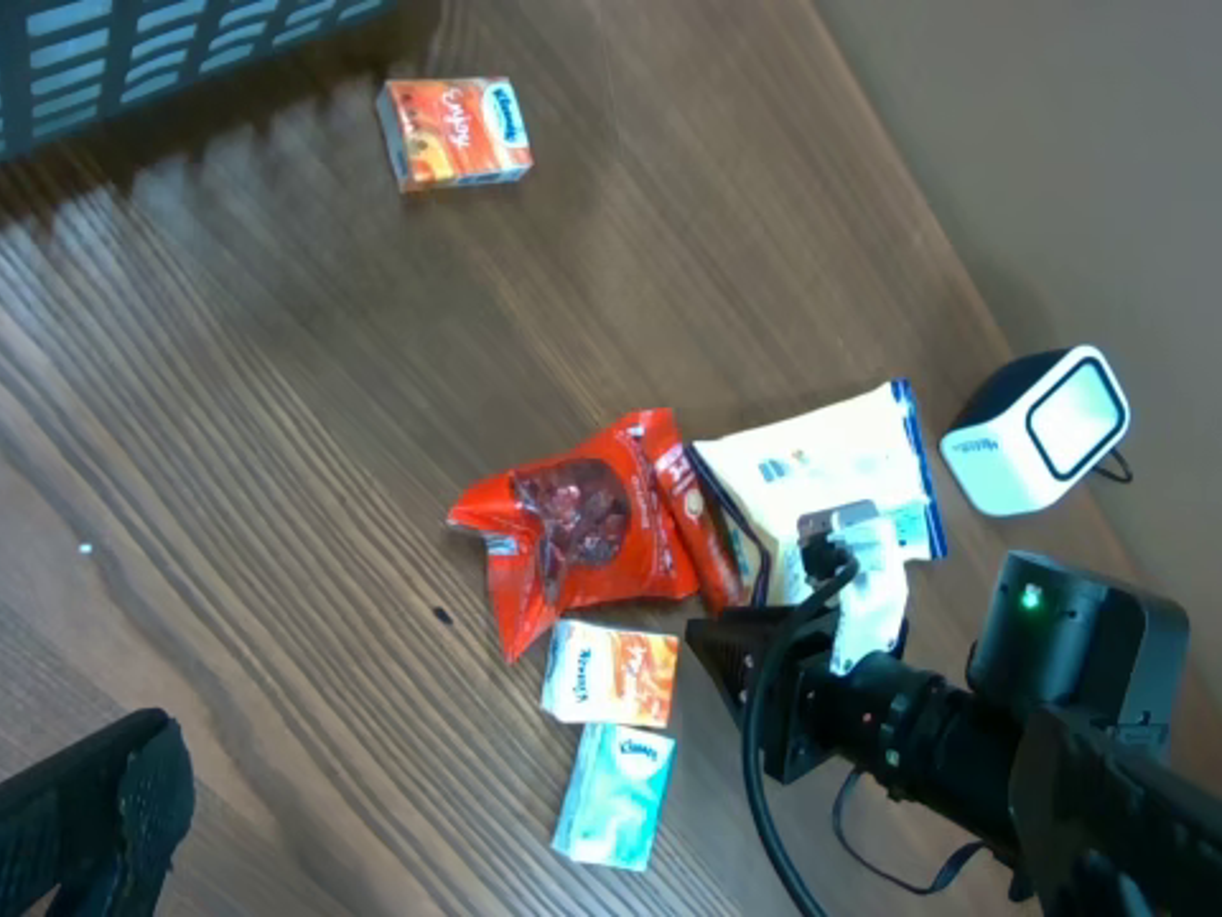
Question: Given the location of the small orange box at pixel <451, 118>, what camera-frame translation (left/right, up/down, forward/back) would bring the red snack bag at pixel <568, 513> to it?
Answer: left: 6.2 centimetres, up: 20.8 centimetres, forward: 1.0 centimetres

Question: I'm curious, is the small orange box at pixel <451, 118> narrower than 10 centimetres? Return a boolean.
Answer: true

